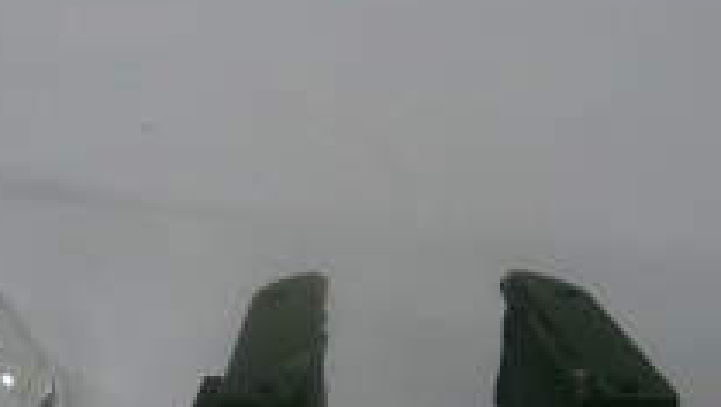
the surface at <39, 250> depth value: 0.22m.
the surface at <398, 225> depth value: 0.21m.
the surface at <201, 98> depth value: 0.26m.
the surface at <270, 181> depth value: 0.23m.
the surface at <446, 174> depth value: 0.22m.
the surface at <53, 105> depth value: 0.27m.
